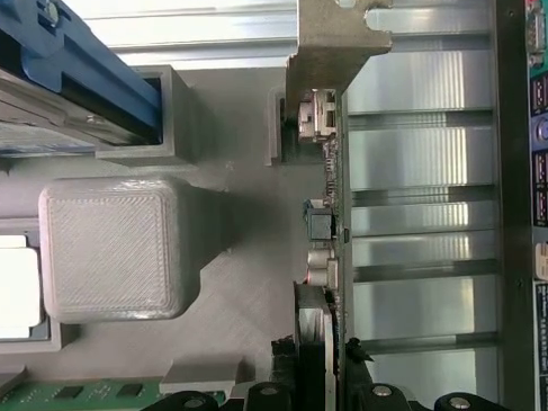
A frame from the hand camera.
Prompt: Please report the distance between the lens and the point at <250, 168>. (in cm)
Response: about 22.8 centimeters

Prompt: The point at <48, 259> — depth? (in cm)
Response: about 8.7 centimeters

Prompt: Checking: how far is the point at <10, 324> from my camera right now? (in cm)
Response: about 21.3 centimeters

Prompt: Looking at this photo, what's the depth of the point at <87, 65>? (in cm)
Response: about 12.7 centimeters

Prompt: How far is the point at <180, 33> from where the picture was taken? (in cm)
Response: about 23.4 centimeters

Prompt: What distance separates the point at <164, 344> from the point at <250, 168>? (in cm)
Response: about 10.0 centimeters

